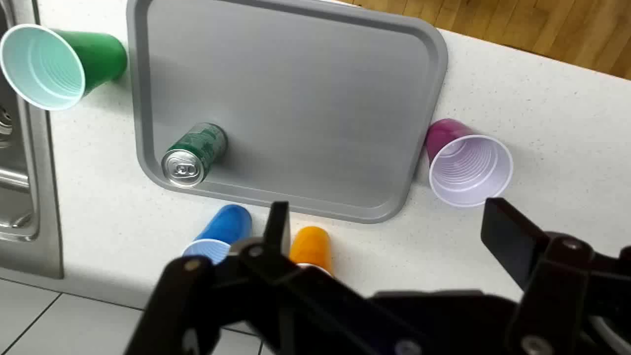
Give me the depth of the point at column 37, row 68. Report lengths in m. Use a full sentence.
The camera is separated from the point at column 37, row 68 by 0.428 m.
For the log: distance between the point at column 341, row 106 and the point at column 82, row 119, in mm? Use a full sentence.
From the point at column 341, row 106 to the point at column 82, row 119 it is 390 mm.
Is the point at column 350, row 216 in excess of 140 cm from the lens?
No.
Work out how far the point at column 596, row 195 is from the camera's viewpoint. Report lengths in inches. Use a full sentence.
The point at column 596, row 195 appears at a camera distance of 21.3 in.
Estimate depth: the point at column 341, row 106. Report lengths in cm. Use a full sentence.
From where the picture was taken, the point at column 341, row 106 is about 50.5 cm away.
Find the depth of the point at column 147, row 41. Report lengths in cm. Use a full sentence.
The z-distance from the camera to the point at column 147, row 41 is 48.3 cm.
